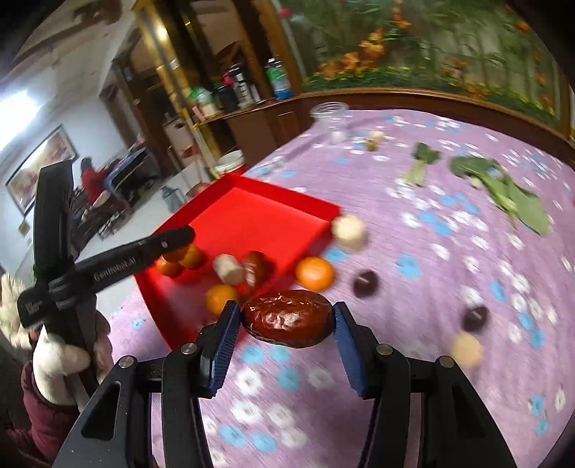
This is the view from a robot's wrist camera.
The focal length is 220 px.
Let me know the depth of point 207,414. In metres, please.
0.151

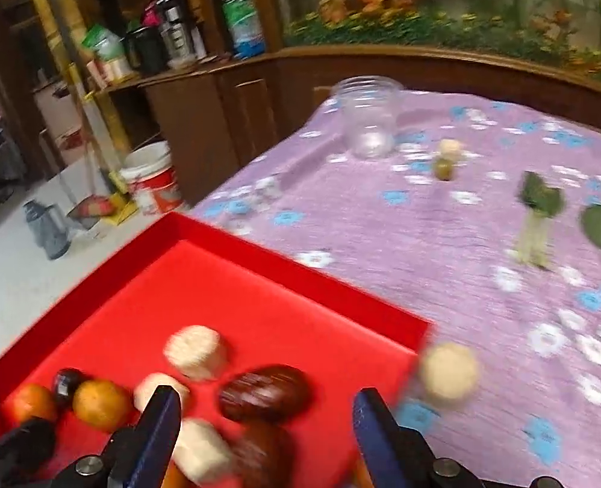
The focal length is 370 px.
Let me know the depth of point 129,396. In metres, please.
0.201

